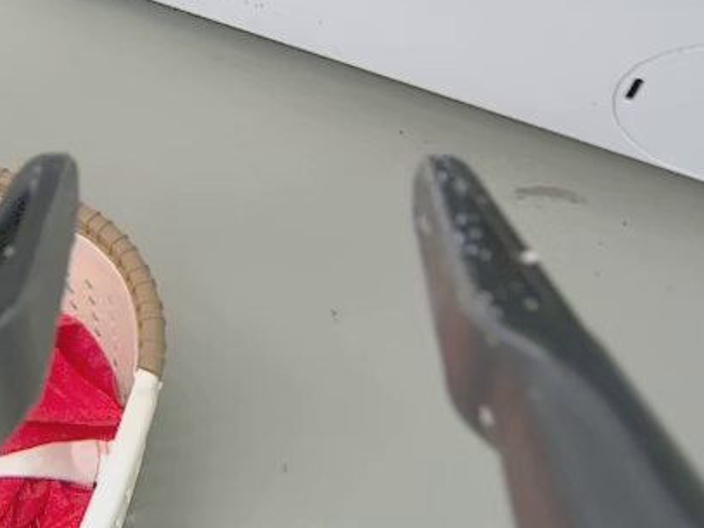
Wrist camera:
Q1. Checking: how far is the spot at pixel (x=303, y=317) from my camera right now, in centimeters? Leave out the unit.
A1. 50.8

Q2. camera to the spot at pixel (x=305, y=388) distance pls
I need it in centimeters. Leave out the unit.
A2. 48.8

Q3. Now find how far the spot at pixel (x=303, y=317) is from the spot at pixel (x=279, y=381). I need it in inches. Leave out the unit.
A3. 1.6

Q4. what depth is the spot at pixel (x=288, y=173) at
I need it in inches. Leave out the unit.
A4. 21.7

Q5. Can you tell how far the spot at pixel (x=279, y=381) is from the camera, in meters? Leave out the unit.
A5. 0.489

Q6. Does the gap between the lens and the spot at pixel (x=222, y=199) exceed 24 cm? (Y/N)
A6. Y

